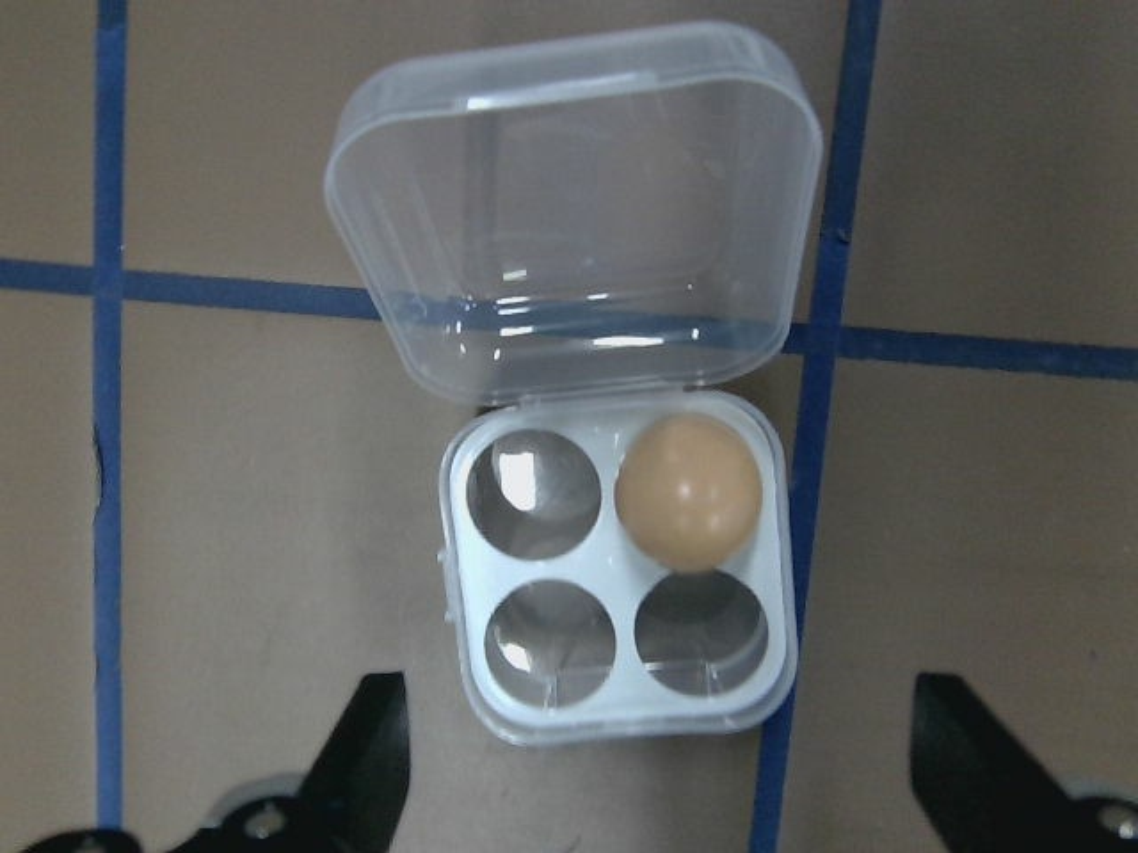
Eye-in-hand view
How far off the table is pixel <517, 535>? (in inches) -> 0.8 in
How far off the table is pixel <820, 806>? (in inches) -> 0.0 in
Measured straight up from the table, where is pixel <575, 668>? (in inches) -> 0.7 in
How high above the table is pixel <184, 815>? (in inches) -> 0.0 in
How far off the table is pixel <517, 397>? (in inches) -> 1.0 in
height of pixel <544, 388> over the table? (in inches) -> 1.0 in
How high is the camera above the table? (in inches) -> 10.8 in
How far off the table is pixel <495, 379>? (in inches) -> 0.9 in
